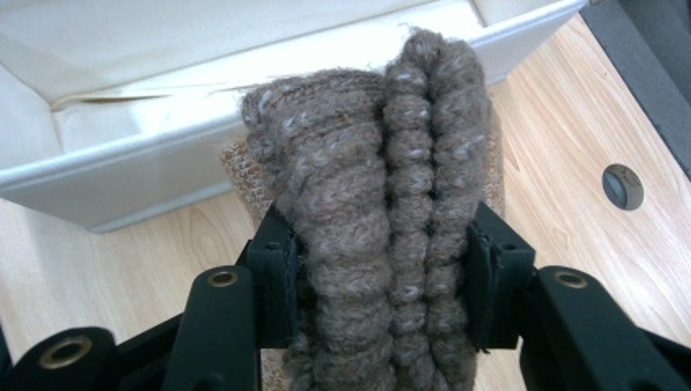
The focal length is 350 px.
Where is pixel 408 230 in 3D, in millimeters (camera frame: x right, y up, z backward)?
(15, -8, -83)

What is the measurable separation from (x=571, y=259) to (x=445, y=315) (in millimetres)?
299

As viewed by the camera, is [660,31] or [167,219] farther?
[660,31]

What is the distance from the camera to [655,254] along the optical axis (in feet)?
1.11

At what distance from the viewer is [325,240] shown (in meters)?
0.08

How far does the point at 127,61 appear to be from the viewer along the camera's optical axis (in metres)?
0.25

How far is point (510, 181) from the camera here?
0.33m

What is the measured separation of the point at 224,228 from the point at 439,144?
0.22 m

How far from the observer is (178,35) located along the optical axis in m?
0.25

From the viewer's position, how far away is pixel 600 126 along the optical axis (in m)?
0.37

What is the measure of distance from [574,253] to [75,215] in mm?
391

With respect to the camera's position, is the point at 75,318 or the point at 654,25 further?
the point at 654,25

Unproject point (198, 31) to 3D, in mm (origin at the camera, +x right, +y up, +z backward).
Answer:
(-106, 120, -256)

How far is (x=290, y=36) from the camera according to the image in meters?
0.30

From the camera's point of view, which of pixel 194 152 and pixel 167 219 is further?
pixel 167 219

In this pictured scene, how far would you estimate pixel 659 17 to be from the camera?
133.2 cm

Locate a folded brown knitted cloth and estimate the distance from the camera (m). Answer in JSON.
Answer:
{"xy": [383, 188], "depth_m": 0.083}

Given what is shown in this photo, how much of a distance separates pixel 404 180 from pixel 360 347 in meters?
0.04
